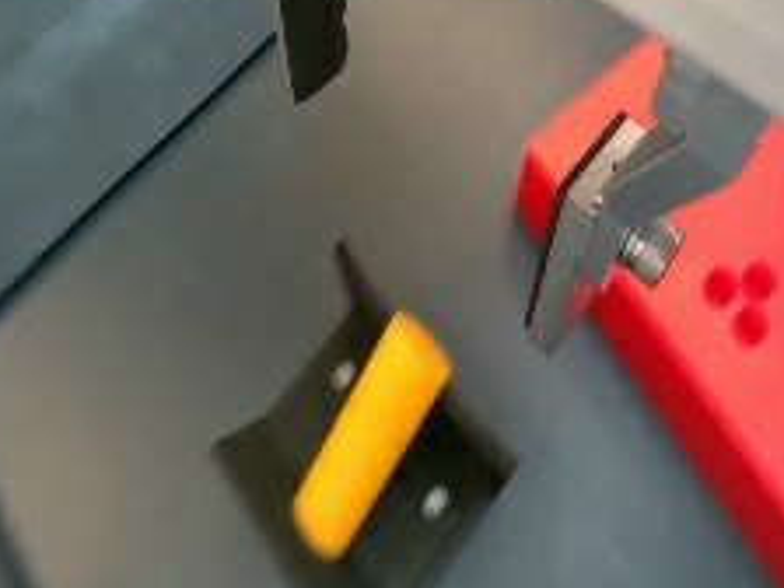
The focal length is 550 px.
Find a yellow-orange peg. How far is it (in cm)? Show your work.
Location: (407, 369)
Opposite edges: (338, 422), (400, 455)
Apparent size = sqrt((400 - 338)^2 + (455 - 422)^2) = 70 px
Physical size ≈ 3.3 cm
Distance from the camera = focal length * physical size / apparent size = 550 * 3.3 / 70 = 25.9 cm
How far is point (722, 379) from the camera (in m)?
0.27
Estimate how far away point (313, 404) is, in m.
0.32
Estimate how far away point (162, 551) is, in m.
0.31
